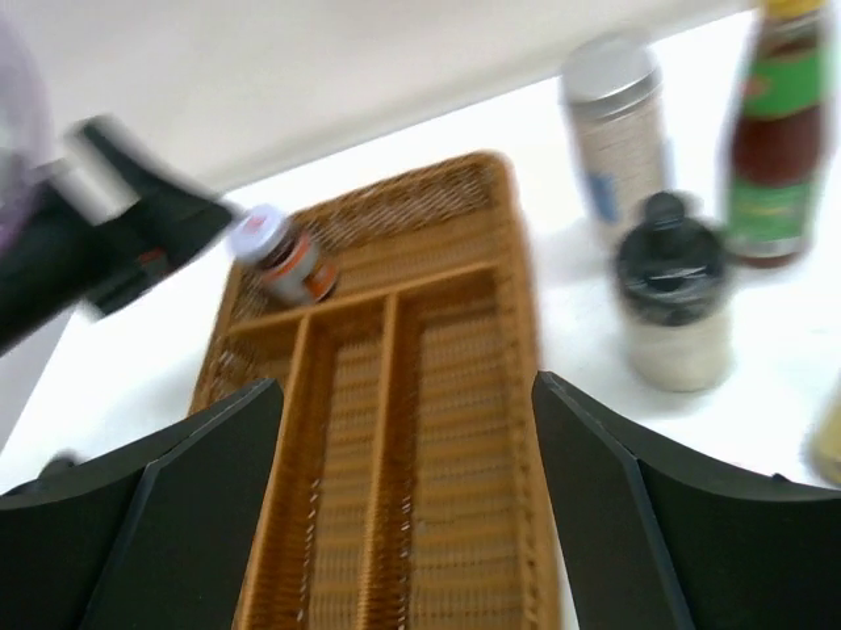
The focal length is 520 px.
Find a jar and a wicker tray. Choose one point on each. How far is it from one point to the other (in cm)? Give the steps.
Jar: at (267, 242), depth ~ 44.2 cm
Wicker tray: at (408, 519), depth ~ 35.1 cm
Offset in the image plane ~ 23.7 cm
Depth offset = 44.2 - 35.1 = 9.1 cm
Distance = sqrt(offset in the image plane**2 + depth offset**2) = sqrt(23.7**2 + 9.1**2) = 25.4 cm
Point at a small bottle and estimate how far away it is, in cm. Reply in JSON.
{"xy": [673, 278], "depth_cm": 24.9}
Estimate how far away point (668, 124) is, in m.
0.447
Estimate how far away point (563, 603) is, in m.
0.255
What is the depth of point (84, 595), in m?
0.065
